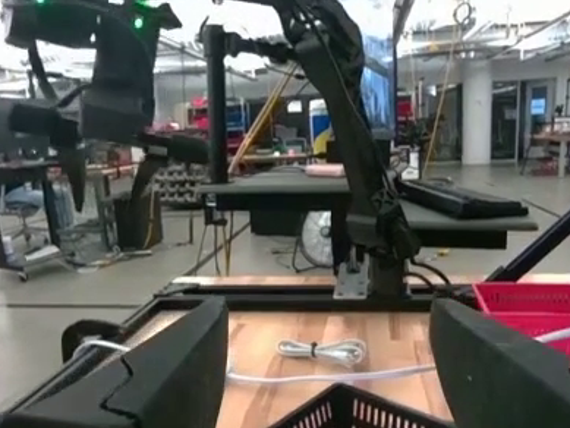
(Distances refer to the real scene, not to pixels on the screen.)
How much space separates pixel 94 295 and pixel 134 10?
3223 millimetres

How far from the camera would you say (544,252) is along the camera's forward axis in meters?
0.647

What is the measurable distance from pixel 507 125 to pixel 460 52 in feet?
2.886

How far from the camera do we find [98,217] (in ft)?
13.854

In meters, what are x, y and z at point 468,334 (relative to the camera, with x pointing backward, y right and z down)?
(-0.086, 0.034, 0.022)

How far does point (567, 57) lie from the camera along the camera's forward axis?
459.7 centimetres

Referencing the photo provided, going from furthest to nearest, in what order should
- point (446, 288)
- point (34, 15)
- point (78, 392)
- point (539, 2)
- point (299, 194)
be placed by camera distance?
1. point (539, 2)
2. point (299, 194)
3. point (446, 288)
4. point (34, 15)
5. point (78, 392)

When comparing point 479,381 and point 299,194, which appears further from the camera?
point 299,194

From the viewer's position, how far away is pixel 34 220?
13.571 feet

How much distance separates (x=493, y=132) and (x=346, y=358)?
4.824 m

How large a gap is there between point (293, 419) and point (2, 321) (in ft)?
10.437

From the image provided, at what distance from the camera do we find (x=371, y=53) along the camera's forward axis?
1223 mm

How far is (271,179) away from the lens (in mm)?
1213

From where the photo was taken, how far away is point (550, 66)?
464.2 centimetres

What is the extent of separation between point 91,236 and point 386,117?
3634 millimetres

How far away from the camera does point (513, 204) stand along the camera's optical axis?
3.295 feet

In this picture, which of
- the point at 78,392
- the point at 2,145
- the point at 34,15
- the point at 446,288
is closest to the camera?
the point at 78,392

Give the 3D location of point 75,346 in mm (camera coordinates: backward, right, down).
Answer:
(-622, -278, 176)

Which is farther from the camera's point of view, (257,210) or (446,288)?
(257,210)

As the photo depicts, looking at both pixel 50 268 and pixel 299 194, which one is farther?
pixel 50 268

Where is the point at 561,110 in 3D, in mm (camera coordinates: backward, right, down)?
(-4707, 2748, -1022)

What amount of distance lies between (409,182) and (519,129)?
4092mm

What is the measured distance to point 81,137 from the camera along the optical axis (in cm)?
45.8
